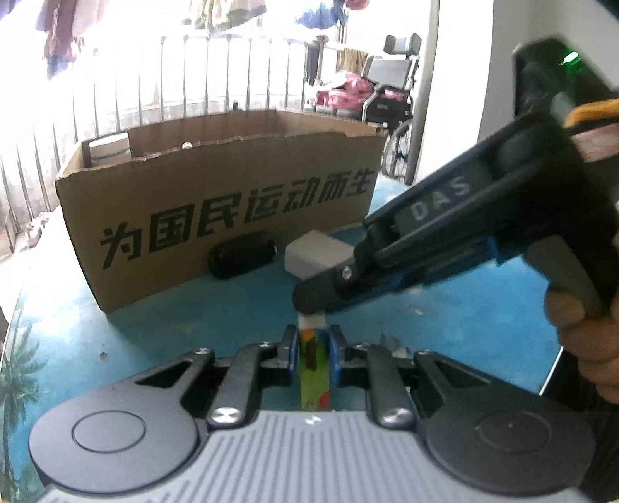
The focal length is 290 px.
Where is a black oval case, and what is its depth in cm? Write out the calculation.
Location: (243, 258)
Edge pixels: (235, 237), (247, 272)
Apparent size = sqrt((247 - 235)**2 + (272 - 237)**2) = 37 px
True size ~ 3.2 cm
Depth = focal length * true size / apparent size = 290 * 3.2 / 37 = 25.1 cm
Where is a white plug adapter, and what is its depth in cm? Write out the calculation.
Location: (317, 257)
Edge pixels: (284, 266), (340, 240)
Apparent size = sqrt((340 - 284)**2 + (266 - 240)**2) = 62 px
True size ~ 5.3 cm
Depth = focal length * true size / apparent size = 290 * 5.3 / 62 = 24.8 cm
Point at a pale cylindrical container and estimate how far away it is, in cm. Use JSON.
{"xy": [109, 149], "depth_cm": 25.1}
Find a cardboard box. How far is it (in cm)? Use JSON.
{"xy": [217, 181], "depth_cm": 20.0}
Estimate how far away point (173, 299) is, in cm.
21.6
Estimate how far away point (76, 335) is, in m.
0.167
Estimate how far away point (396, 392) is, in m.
0.070
